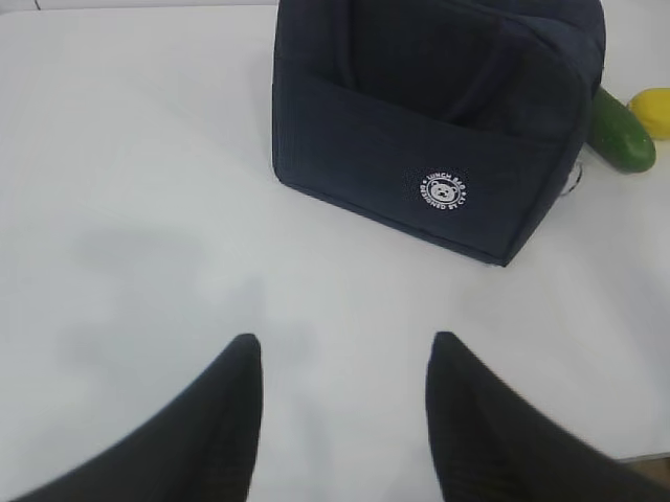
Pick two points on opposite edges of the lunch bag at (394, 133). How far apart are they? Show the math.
Physical size ≈ 23.3 cm
Edges: (271, 133), (586, 133)
Size in the image = 586 − 271 = 315 px
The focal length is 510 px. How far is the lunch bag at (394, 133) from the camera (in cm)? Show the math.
Depth = focal length × physical size ÷ size in the image = 510 × 23.3 ÷ 315 = 37.7 cm
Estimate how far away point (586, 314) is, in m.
0.40
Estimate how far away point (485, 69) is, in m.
0.31
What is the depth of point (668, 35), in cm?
64.7
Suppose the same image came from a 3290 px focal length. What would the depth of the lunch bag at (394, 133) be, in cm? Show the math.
Depth = focal length × physical size ÷ size in the image = 3290 × 23.3 ÷ 315 = 243.4 cm
